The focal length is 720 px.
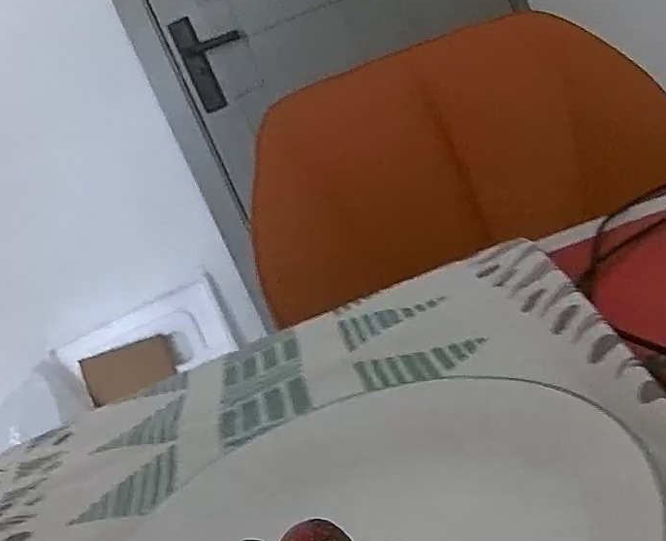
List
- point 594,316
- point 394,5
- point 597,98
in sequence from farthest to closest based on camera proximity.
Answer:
point 394,5 → point 597,98 → point 594,316

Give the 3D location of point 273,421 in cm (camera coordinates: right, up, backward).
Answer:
(-3.3, -8.3, -39.6)

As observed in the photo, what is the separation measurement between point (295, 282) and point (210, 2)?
1122mm

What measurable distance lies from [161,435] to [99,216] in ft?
4.501

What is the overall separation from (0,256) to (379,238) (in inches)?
51.89

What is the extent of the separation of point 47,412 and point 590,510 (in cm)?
163.4

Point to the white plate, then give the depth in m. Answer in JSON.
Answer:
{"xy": [551, 445], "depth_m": 0.234}

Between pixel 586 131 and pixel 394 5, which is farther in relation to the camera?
pixel 394 5

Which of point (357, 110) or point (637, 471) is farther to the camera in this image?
point (357, 110)

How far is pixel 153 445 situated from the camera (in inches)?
17.01

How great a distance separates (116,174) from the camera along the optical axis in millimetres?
1686

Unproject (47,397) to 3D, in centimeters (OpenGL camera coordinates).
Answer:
(-68.6, -29.0, -163.0)

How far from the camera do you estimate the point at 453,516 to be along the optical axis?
0.248 meters

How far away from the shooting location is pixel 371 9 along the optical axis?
162.4 centimetres

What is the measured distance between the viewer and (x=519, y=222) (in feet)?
2.499

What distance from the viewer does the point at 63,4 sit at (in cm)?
157.0

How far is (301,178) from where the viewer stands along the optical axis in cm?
74.1

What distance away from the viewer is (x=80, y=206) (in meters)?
1.699
